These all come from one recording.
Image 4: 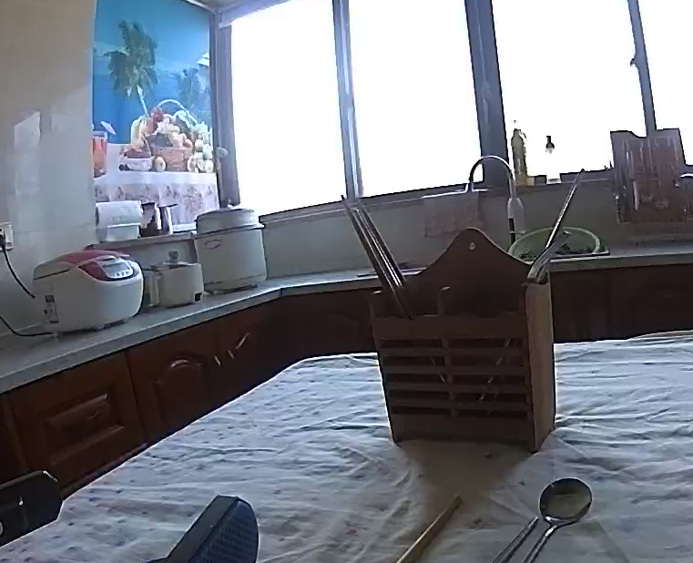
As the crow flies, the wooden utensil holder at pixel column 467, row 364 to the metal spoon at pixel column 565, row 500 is 0.16 m.
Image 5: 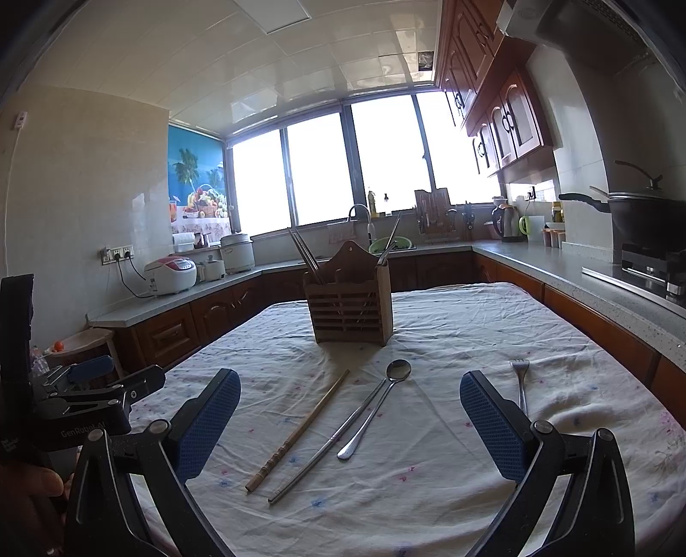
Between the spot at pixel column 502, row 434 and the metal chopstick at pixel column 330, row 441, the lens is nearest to the spot at pixel column 502, row 434.
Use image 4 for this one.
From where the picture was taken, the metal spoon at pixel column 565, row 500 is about 0.32 m away.
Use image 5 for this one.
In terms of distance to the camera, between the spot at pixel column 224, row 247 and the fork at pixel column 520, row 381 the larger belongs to the spot at pixel column 224, row 247.
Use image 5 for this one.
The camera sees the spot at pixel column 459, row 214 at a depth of 1.80 m.
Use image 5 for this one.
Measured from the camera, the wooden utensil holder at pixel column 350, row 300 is 0.47 m away.
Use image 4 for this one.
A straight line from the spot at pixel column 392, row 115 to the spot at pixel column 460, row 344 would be 2.23 m long.
